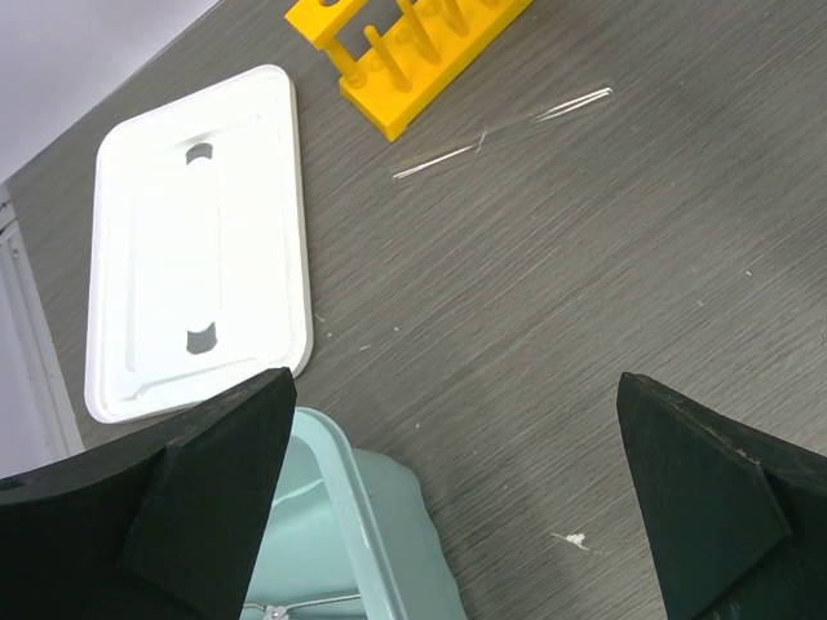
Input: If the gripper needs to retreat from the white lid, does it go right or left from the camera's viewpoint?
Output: right
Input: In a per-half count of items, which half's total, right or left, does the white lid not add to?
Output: right
